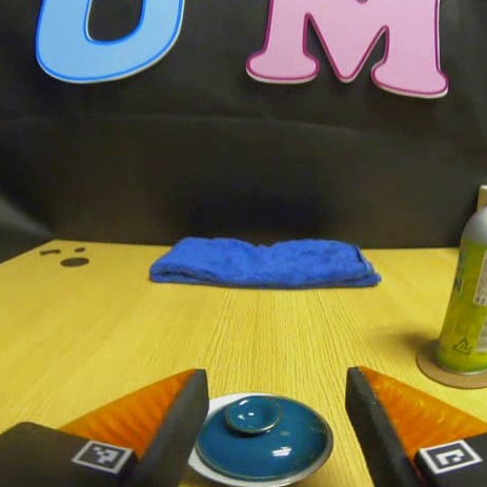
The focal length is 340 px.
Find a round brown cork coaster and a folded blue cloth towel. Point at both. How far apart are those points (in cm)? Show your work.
Round brown cork coaster: pixel (466, 381), depth ≈ 22.7 cm
Folded blue cloth towel: pixel (265, 263), depth ≈ 54.0 cm
Difference across the image ≈ 19.9 cm
Depth difference = 54.0 - 22.7 = 31.3 cm
Distance = √(difference across the image² + depth difference²) = √(19.9² + 31.3²) = 37.1 cm
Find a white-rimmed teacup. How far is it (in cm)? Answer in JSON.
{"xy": [207, 470], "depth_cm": 11.3}
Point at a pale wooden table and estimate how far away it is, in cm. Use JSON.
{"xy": [26, 341], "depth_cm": 25.3}
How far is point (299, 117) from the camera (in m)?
0.581
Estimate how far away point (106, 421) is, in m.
0.083
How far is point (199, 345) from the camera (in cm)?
30.9
